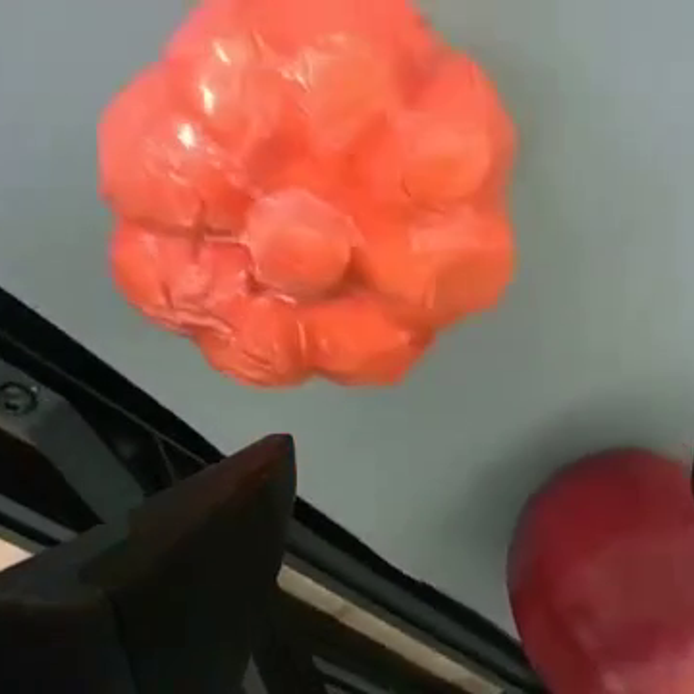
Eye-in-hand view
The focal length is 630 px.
Which side would I find the red apple on relative to my fingers, left or right?
Answer: right
How far away does the red apple sit from the point where this was shot (centimetres)?
Answer: 15.1 centimetres
Is the bumpy orange-red fruit inside 3 centimetres of the manipulator's finger tips?
Answer: no
Looking at the wrist camera feed, what's the up/down separation between the red apple and the gripper's pointing line (centimetres)?
Answer: down: 4.5 centimetres
